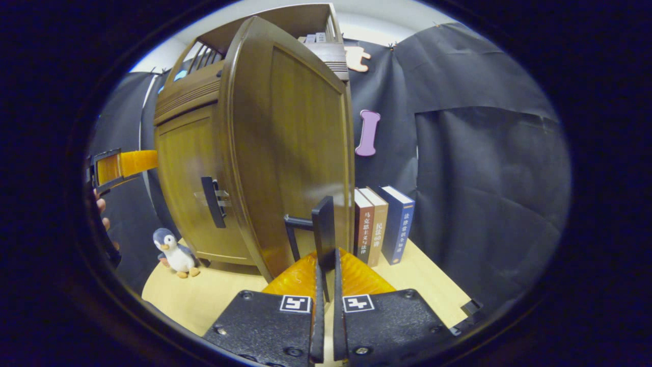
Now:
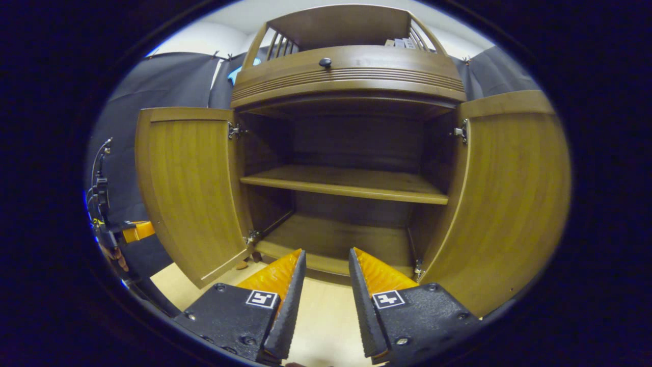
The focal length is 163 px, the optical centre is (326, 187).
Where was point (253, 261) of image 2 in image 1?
[203, 266]
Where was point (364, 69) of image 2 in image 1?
hidden
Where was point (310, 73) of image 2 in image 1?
[211, 84]
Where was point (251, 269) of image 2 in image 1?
[204, 275]
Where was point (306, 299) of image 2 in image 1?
hidden
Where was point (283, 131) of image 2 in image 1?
hidden
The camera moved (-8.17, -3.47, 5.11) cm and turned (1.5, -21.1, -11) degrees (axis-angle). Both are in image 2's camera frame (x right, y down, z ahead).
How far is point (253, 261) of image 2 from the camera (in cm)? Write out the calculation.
Same point in image 1: (203, 266)
Lens distortion: too large to triangulate
Estimated depth ≈ 53.4 cm
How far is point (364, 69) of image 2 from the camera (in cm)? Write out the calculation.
Same point in image 1: hidden, so can't triangulate
Estimated depth ≈ 22.5 cm
